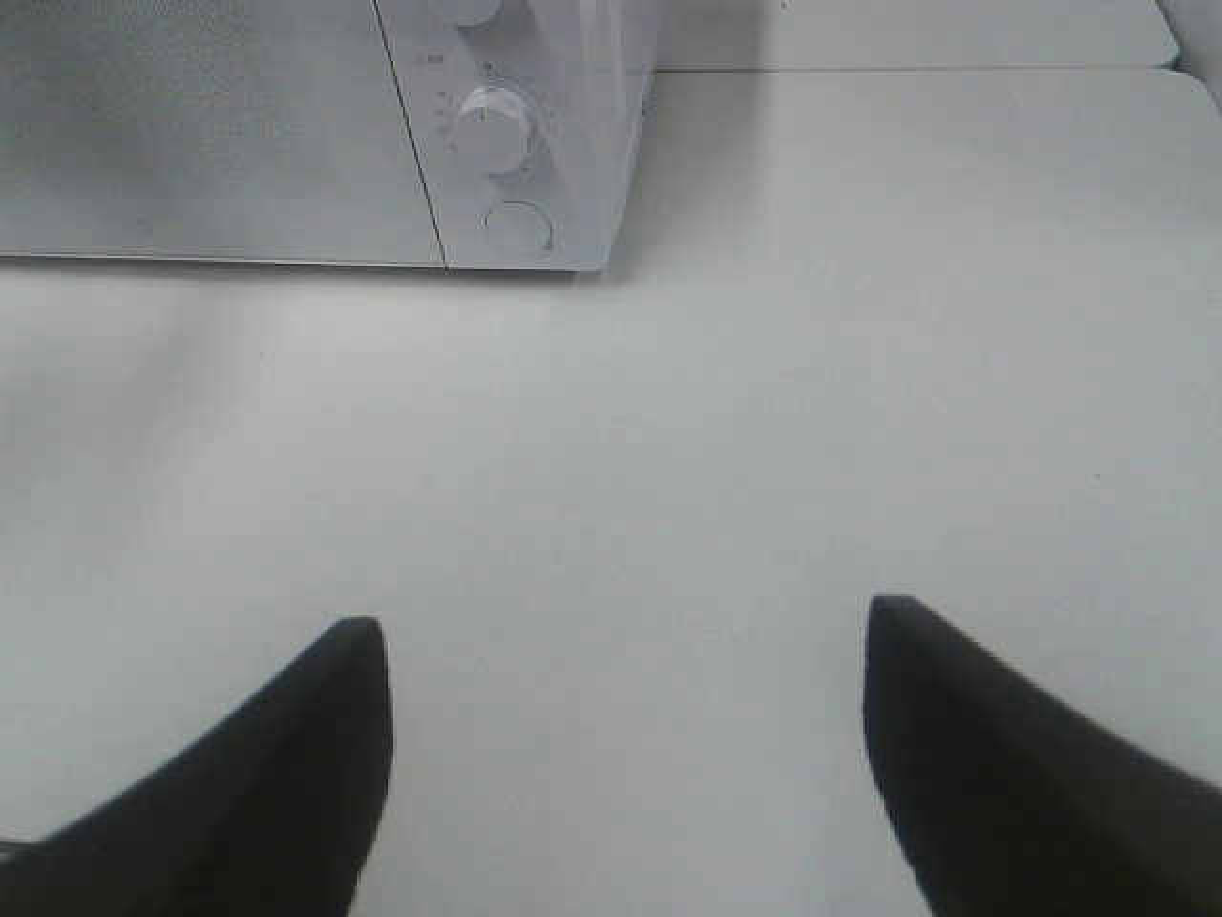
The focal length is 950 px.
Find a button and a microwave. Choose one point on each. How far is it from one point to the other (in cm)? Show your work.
Button: pixel (518, 230), depth: about 50.1 cm
Microwave: pixel (210, 134), depth: about 48.1 cm
Offset in the image plane: about 15.7 cm
Depth offset = 50.1 - 48.1 = 2.0 cm
Distance = sqrt(offset in the image plane^2 + depth offset^2) = sqrt(15.7^2 + 2.0^2) = 15.8 cm
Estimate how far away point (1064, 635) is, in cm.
38.3
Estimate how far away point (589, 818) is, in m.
0.35
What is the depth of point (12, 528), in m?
0.45
